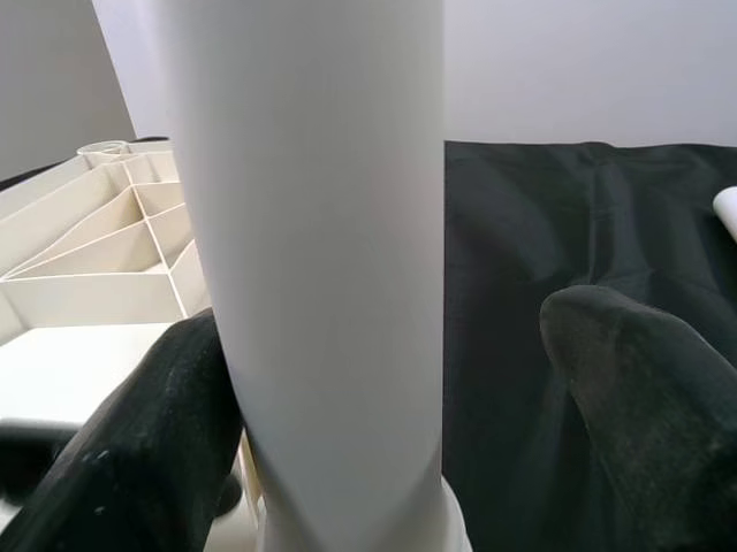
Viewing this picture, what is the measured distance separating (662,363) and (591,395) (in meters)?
0.020

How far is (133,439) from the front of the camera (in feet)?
0.186

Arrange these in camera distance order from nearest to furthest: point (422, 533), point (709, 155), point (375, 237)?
point (375, 237), point (422, 533), point (709, 155)

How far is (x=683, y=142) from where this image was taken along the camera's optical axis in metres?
0.514

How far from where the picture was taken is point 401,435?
69mm

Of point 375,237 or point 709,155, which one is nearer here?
point 375,237

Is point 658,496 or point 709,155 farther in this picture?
point 709,155

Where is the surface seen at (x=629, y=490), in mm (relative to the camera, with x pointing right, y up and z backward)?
(40, -34, -70)

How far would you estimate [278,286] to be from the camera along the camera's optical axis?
0.191ft

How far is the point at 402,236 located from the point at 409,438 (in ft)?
0.106

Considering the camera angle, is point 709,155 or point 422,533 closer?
point 422,533

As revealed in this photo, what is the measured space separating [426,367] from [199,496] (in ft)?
0.121

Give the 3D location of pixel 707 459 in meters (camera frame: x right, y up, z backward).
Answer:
(0.041, -0.023, -0.056)

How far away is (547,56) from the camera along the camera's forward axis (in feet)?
1.754

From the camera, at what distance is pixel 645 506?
0.219 ft

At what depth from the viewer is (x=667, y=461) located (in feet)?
0.203

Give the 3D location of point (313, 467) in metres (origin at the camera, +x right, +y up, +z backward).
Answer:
(-0.008, -0.030, -0.070)

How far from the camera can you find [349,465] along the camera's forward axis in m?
0.069

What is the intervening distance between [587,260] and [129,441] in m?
0.344

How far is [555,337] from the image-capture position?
0.309ft

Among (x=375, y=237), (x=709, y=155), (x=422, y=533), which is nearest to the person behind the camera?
(x=375, y=237)

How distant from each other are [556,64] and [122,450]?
0.596 meters

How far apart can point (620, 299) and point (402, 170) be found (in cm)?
5.0
